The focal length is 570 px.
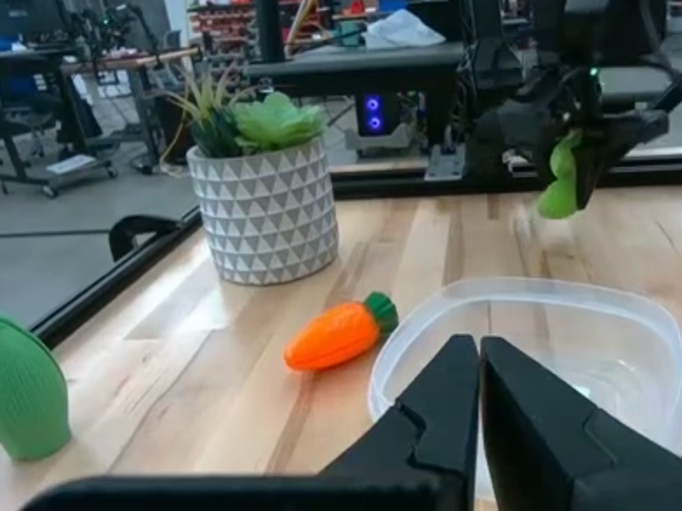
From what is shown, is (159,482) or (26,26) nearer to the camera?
(159,482)

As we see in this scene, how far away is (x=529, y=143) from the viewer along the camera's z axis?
20.30 inches

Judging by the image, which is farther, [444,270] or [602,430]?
[444,270]

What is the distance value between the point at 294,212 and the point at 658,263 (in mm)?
352

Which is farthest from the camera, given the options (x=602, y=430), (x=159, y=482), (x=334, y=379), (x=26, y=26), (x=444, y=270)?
(x=26, y=26)

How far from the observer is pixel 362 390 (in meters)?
0.383

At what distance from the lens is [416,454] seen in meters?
0.061

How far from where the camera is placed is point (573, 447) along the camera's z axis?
6.0 cm

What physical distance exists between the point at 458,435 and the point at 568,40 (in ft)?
1.575

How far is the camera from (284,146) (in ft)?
1.890

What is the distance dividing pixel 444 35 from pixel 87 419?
1106mm

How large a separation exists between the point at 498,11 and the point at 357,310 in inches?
16.21

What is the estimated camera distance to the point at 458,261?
0.565m

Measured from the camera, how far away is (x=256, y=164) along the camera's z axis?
54.0 cm

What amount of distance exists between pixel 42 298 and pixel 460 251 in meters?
2.560

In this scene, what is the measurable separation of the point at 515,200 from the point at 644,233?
18.0cm

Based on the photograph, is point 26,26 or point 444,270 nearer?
point 444,270

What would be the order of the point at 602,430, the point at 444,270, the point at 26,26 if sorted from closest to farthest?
the point at 602,430 → the point at 444,270 → the point at 26,26

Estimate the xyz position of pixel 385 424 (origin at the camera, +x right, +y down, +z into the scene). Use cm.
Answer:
(0.6, 2.1, 6.9)

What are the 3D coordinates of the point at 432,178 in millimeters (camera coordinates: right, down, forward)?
(129, -108, 778)

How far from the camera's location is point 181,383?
0.429m

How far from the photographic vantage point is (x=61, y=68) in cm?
395.6

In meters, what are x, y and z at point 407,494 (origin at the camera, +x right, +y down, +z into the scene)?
(0.004, 0.015, 0.034)
